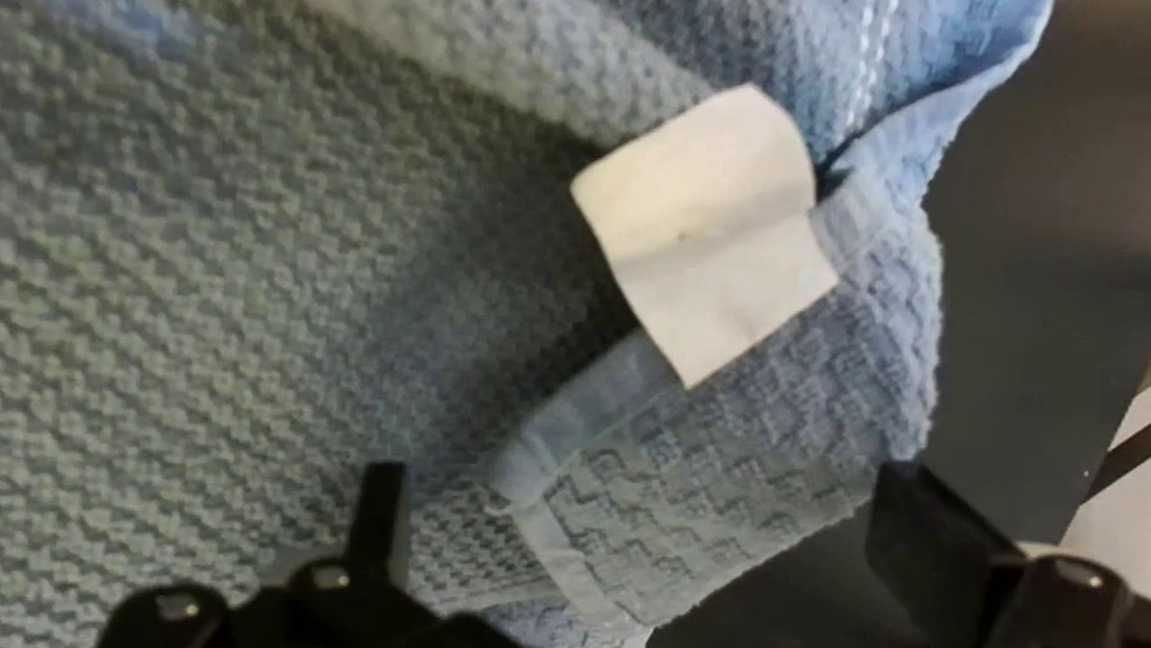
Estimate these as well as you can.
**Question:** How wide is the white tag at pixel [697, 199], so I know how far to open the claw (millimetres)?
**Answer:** 41 millimetres

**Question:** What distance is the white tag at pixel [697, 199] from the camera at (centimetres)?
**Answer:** 14.7 centimetres

